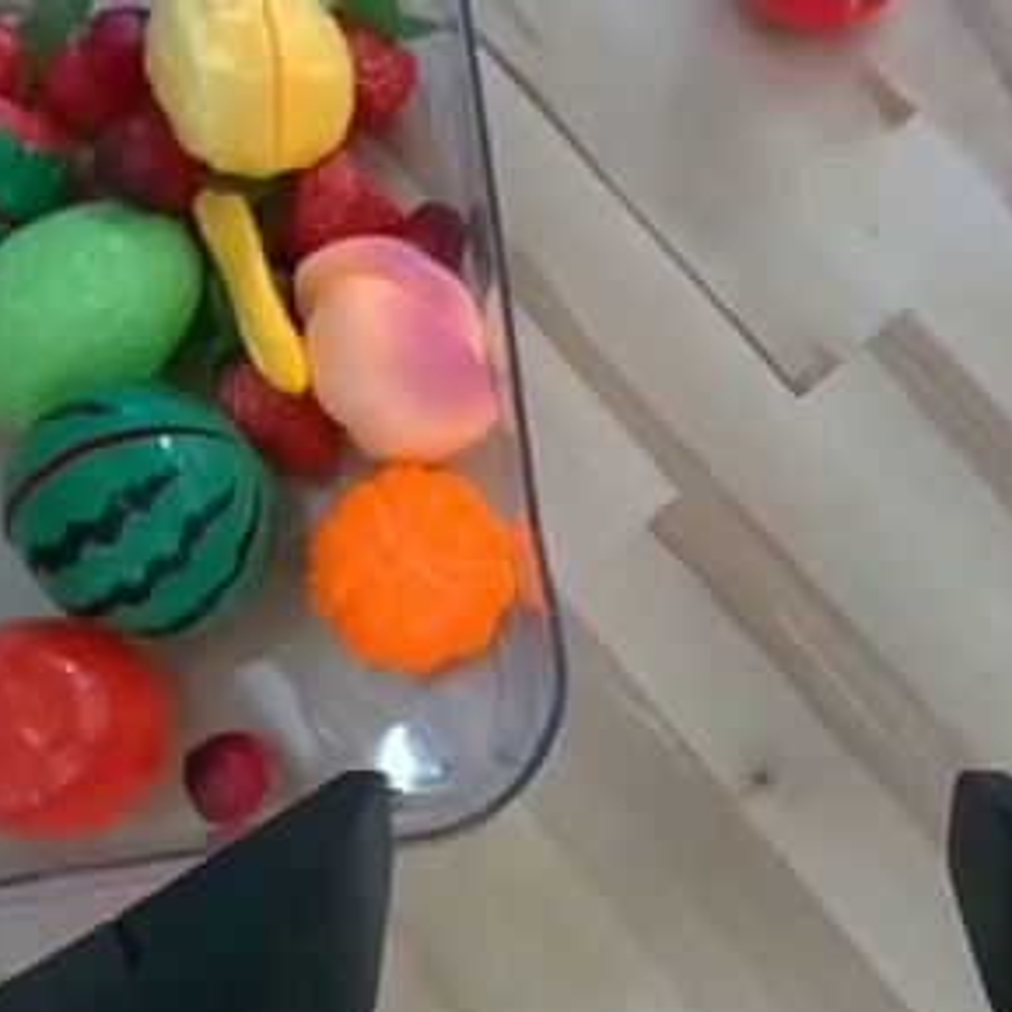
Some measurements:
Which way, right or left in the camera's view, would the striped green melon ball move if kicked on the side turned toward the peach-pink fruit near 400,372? left
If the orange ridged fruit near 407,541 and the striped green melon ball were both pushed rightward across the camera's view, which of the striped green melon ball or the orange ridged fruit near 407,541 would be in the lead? the orange ridged fruit
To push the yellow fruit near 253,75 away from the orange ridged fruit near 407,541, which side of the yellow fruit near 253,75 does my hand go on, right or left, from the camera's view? right
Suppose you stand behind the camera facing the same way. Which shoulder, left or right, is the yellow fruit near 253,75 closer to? left
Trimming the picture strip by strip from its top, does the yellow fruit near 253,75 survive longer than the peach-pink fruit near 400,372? no
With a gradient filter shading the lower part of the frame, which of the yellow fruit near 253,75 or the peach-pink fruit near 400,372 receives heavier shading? the peach-pink fruit
